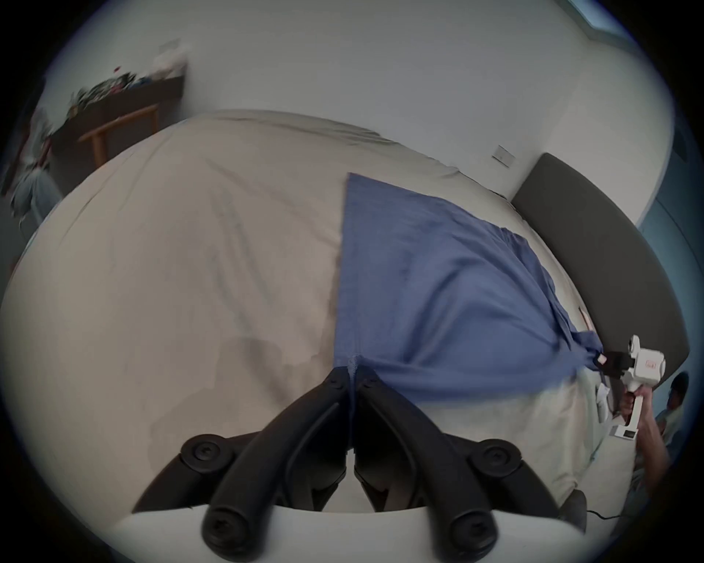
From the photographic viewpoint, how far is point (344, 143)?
61.4 centimetres

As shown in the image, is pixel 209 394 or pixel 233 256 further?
pixel 233 256

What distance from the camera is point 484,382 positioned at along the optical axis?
0.18 metres

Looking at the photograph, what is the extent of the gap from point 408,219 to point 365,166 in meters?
0.28

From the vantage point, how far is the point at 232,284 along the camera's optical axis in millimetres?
183

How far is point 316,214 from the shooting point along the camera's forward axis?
0.29 metres

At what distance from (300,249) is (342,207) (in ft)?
0.42

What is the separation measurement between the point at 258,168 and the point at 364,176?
229 millimetres

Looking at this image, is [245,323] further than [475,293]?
No

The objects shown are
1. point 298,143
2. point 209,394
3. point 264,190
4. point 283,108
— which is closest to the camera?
point 209,394

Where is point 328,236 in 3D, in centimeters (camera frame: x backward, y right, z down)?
(-26.9, -3.2, -6.0)

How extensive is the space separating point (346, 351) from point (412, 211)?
0.28 meters

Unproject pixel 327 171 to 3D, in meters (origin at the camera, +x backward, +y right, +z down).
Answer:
(-0.409, -0.053, -0.240)

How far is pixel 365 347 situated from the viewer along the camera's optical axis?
17.9 centimetres

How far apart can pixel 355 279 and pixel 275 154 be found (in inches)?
15.36

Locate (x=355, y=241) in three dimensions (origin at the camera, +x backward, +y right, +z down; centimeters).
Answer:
(-26.6, 0.4, -5.3)

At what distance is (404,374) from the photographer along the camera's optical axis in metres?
0.17

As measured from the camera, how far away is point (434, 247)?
0.29m

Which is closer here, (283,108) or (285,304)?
(285,304)

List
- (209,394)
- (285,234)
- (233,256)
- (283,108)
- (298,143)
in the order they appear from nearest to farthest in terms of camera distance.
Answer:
(209,394), (233,256), (285,234), (298,143), (283,108)

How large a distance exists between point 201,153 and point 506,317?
2.228 feet

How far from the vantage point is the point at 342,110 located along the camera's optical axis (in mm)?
834

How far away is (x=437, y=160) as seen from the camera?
102.1 cm
